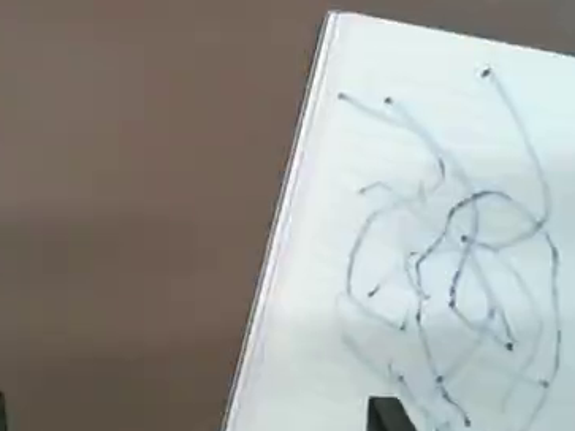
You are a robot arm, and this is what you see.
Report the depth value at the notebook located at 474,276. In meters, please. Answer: 0.264 meters
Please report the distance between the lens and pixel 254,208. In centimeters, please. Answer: 26.5 centimeters
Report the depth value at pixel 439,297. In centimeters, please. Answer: 26.6 centimeters
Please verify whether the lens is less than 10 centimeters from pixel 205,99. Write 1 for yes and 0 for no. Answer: 0
